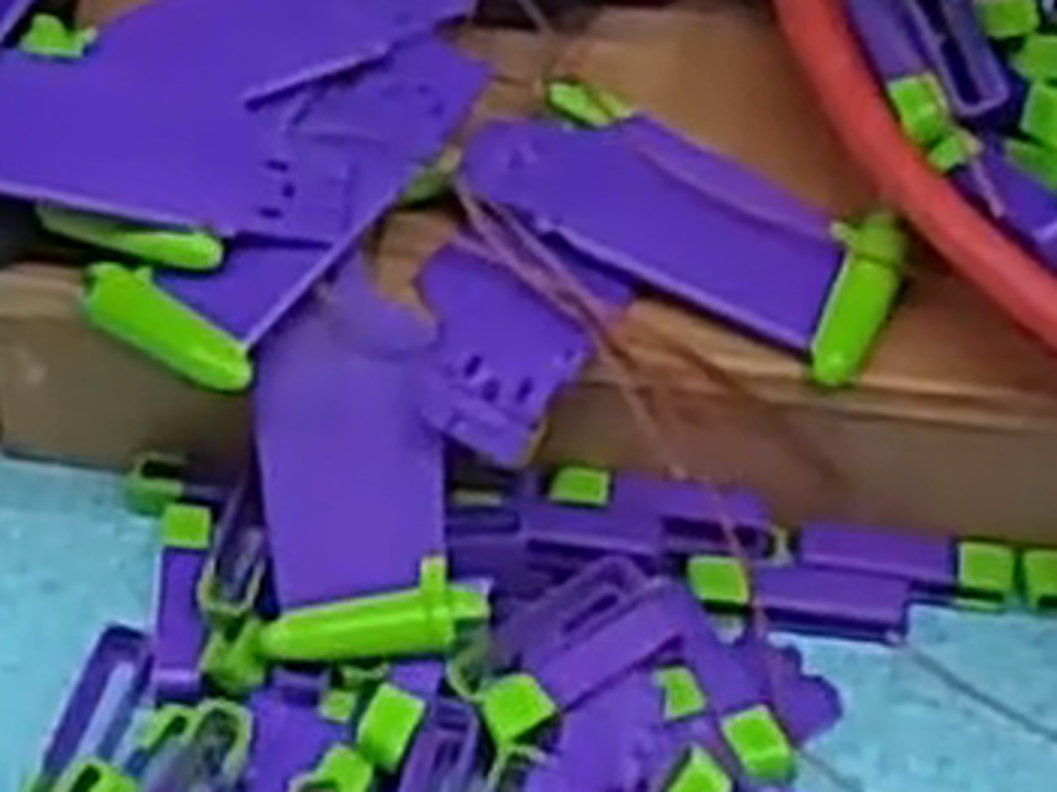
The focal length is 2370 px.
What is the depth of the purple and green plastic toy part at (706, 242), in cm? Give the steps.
Endpoints: (477, 127), (883, 329)
Physical size ≈ 9.2 cm
Apparent size = √((883 - 477)² + (329 - 127)²) = 453 px
Depth = focal length × physical size / apparent size = 2370 × 9.2 / 453 = 48.1 cm
